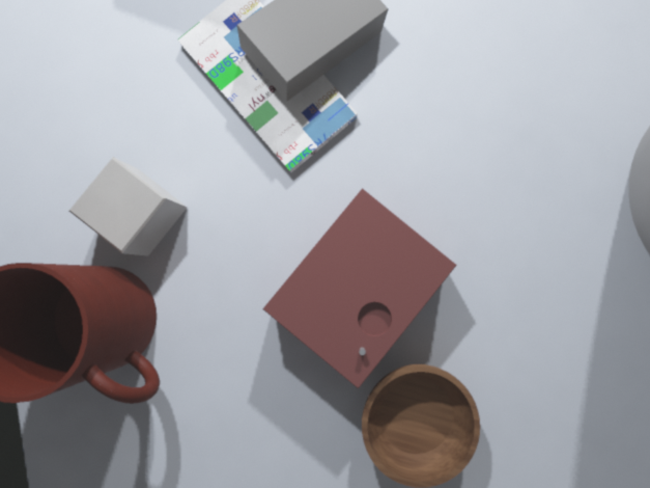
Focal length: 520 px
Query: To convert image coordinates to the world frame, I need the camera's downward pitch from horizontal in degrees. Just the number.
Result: 85
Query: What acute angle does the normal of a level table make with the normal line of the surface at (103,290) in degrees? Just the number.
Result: 90
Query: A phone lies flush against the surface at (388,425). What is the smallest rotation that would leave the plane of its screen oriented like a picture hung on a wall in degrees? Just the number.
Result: 90
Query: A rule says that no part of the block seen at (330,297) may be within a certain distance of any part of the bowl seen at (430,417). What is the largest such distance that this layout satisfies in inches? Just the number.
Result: 0.4
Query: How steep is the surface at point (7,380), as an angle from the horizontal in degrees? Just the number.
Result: 90
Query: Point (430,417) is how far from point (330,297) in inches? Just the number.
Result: 5.1
